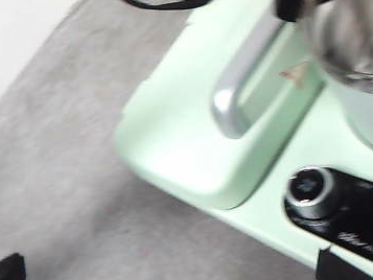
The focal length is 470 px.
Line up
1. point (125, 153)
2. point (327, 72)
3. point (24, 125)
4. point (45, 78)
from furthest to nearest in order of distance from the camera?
1. point (45, 78)
2. point (24, 125)
3. point (125, 153)
4. point (327, 72)

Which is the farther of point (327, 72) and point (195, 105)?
point (195, 105)

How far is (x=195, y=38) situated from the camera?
0.47 metres

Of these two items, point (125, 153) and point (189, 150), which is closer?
point (189, 150)

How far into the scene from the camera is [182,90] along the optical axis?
437mm

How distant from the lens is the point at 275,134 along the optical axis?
1.216 ft

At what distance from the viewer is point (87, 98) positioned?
0.70 m

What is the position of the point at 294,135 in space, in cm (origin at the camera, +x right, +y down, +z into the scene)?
(8.6, -0.4, 38.0)

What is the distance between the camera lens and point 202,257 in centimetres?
43.2

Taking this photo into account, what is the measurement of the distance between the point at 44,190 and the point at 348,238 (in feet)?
1.43

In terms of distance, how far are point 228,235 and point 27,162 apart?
38.0 cm

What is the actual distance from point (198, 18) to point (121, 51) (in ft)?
0.82

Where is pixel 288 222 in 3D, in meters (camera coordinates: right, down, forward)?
(0.074, 0.059, 0.341)

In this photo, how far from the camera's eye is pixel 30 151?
0.70 metres

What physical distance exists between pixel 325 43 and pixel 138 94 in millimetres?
219

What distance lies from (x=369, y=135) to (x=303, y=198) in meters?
0.06

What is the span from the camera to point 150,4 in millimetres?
686

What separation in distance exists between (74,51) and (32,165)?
0.23m

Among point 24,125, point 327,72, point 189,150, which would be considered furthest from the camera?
point 24,125

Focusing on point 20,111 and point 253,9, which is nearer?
point 253,9

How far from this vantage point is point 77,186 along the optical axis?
593mm

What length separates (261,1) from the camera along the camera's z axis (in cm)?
44.2

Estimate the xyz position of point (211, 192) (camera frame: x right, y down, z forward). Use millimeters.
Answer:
(19, 41, 362)
